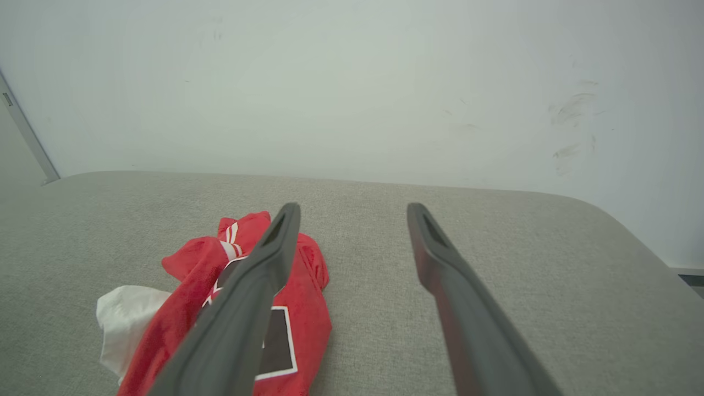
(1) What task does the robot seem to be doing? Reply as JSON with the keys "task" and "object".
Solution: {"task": "handling or picking up a piece of fabric", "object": "red cloth"}
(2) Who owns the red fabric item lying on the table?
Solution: The photo doesn't show who owns it, so I can't tell.
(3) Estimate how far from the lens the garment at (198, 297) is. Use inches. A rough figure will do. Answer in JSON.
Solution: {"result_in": 8}
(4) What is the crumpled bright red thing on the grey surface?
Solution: A piece of clothing or cloth
